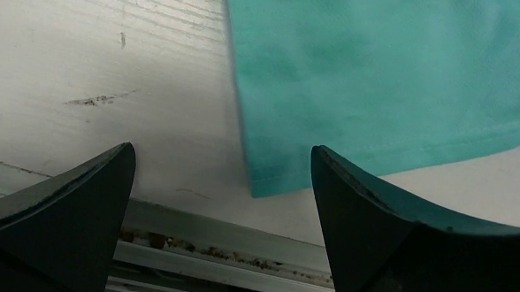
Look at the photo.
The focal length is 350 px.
- In which direction and by how much should the end effector translate sideways to align with the mint cloth at pixel x=373, y=3?
(a) right: 7.0 cm
(b) left: 7.0 cm
- (a) right: 7.0 cm
- Where along the depth axis is the mint cloth at pixel x=373, y=3, counting from the camera?
(a) 29.6 cm
(b) 16.5 cm
- (b) 16.5 cm
